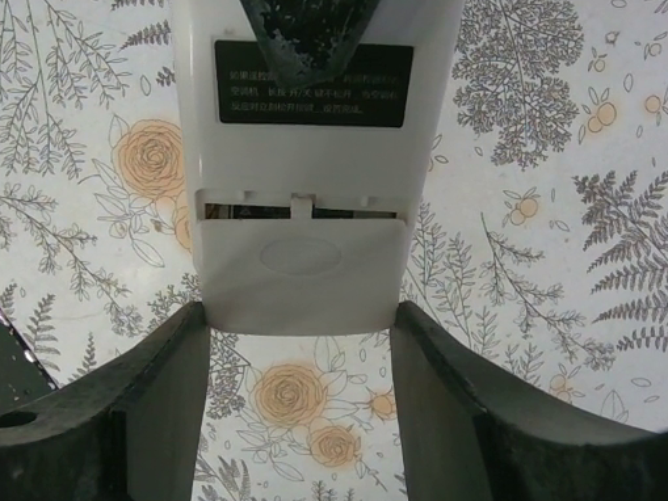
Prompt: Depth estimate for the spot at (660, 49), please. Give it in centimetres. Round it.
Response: about 29 centimetres

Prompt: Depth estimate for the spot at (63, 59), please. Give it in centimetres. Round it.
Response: about 26 centimetres

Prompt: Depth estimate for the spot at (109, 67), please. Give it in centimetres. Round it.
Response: about 26 centimetres

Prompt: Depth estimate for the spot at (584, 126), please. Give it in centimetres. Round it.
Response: about 29 centimetres

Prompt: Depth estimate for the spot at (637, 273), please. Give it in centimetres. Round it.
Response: about 32 centimetres

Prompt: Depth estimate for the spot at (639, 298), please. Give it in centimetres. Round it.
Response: about 32 centimetres

